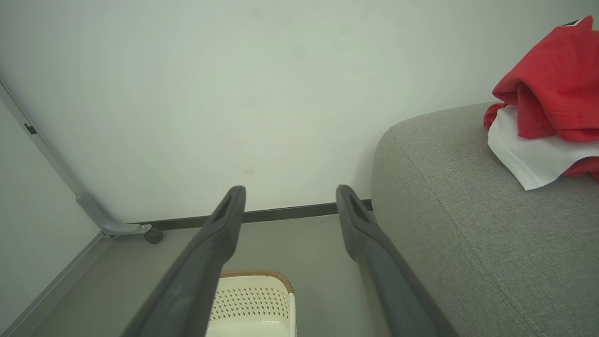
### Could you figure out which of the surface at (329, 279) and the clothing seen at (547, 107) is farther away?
Probably the surface at (329, 279).

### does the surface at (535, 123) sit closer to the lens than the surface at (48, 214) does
yes

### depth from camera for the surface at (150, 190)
It's 30.7 inches away.

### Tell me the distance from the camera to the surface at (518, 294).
7.3 inches, roughly.

